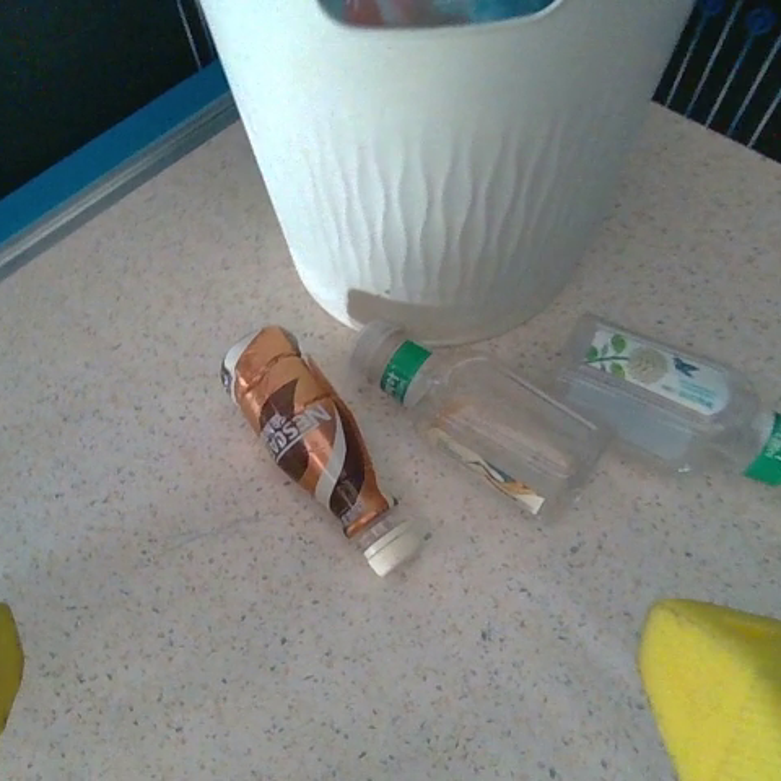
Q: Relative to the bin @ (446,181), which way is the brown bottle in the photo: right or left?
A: Left
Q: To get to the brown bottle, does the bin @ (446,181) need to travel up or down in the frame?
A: Down
